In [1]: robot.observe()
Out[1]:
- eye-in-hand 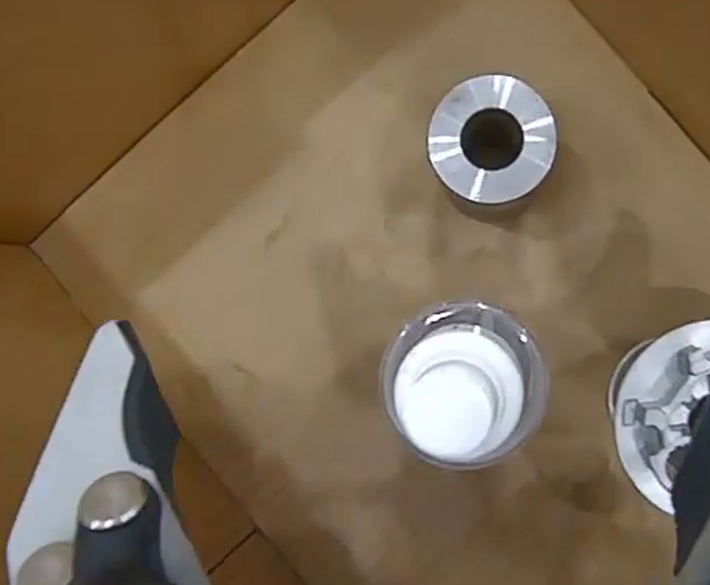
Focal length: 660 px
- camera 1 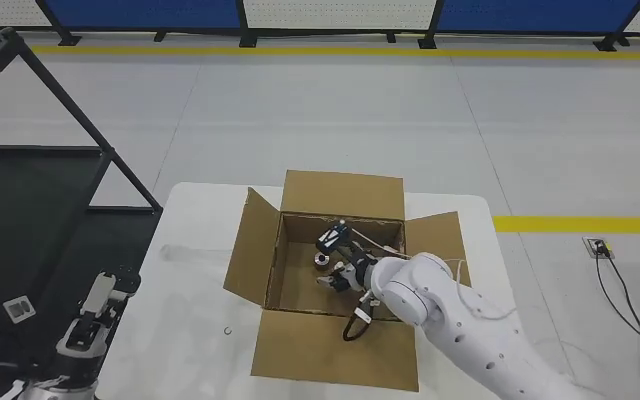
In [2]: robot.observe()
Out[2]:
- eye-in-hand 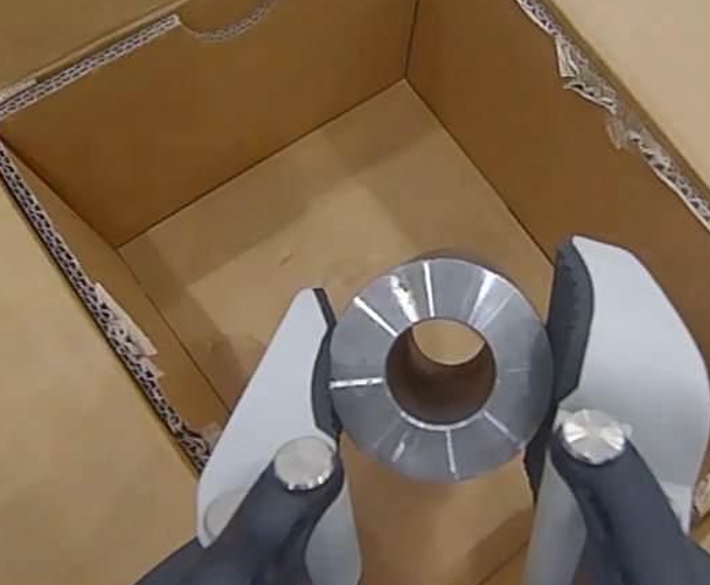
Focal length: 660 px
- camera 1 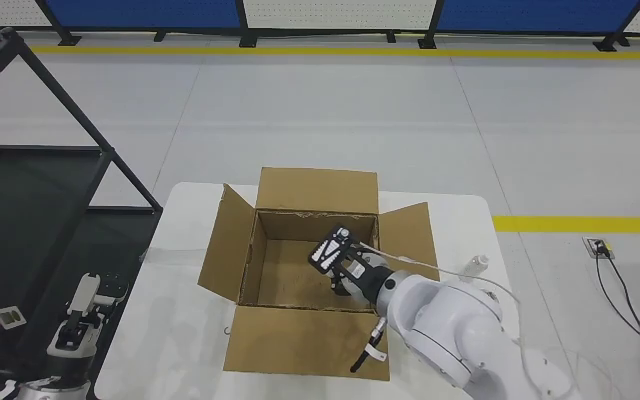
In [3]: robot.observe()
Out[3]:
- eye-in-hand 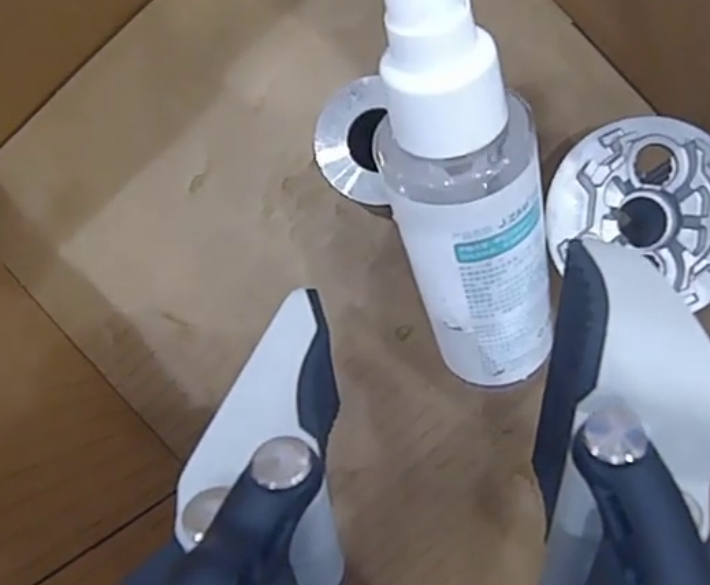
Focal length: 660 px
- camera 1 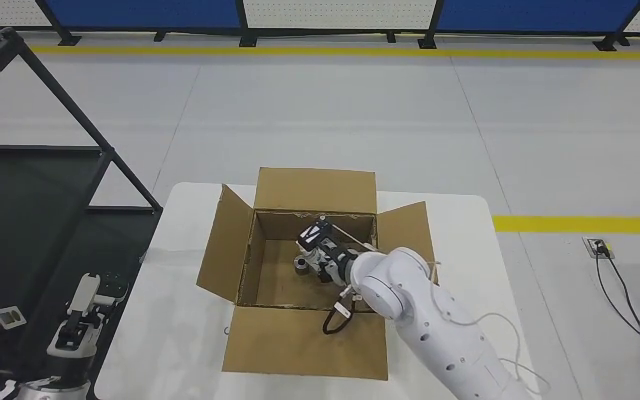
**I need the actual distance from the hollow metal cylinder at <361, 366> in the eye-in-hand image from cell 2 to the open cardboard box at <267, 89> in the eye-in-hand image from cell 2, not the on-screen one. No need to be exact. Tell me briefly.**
The distance is about 29 centimetres.

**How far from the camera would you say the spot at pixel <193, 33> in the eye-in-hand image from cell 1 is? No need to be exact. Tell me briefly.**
About 23 centimetres from the camera.

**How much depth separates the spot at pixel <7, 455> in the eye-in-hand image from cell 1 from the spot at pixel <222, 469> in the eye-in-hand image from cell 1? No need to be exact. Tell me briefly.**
Something like 6 centimetres.

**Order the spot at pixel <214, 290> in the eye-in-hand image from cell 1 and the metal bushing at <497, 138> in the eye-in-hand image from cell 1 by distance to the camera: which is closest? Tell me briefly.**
I'd say the metal bushing at <497, 138> in the eye-in-hand image from cell 1.

